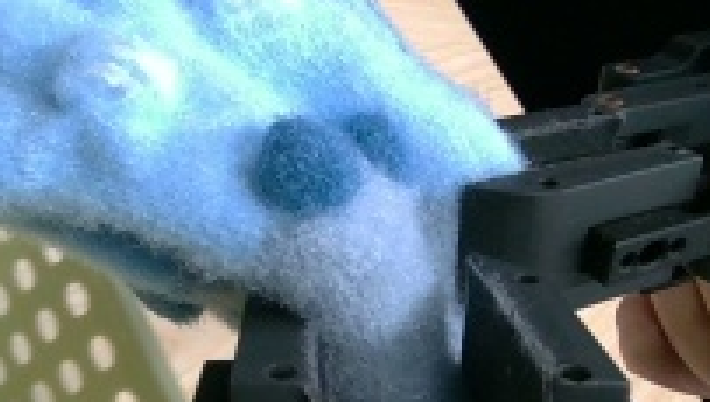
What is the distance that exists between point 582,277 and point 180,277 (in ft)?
0.213

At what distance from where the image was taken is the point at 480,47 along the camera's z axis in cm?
66.4

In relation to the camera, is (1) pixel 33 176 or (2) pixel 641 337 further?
(2) pixel 641 337

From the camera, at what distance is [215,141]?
0.102 m

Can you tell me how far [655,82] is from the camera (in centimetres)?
17.2

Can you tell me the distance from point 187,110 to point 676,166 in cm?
7.9

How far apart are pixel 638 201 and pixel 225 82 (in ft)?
0.224

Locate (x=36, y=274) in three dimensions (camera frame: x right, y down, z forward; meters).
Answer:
(-0.084, 0.020, 0.197)

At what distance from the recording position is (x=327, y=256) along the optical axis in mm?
95

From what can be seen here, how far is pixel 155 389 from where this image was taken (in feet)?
0.579

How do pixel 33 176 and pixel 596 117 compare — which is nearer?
pixel 33 176

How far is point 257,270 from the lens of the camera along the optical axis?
9.5 cm

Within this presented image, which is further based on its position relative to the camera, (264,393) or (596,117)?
(596,117)

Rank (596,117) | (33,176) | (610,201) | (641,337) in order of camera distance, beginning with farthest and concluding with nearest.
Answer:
(641,337), (596,117), (610,201), (33,176)

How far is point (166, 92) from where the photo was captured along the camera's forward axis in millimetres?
98

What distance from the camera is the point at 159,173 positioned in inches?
3.80

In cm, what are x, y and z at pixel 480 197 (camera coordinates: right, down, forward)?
(1.8, 0.0, 11.3)

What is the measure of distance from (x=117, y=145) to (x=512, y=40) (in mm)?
668

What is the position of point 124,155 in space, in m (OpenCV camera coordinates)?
(-0.029, -0.005, 0.094)

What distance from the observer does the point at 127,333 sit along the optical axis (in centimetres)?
18.0

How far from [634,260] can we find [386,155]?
0.045 m

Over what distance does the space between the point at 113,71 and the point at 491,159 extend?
0.058 meters

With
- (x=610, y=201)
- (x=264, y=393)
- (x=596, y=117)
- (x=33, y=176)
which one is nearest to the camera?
(x=264, y=393)
